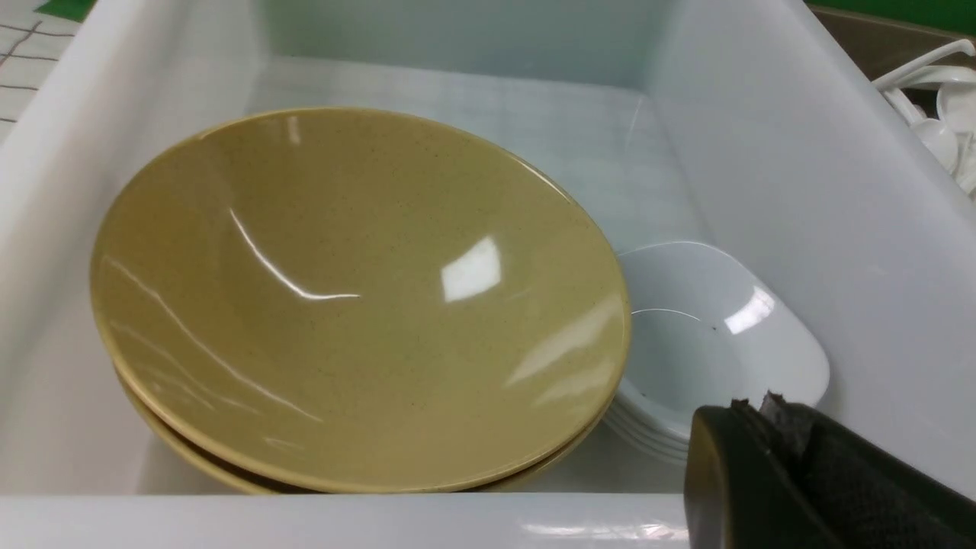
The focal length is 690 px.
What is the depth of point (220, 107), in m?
0.463
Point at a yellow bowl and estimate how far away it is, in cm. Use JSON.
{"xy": [361, 306], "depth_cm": 36.3}
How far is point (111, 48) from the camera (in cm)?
30.8
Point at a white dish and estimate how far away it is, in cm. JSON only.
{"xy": [723, 345], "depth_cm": 39.6}
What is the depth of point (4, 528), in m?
0.158
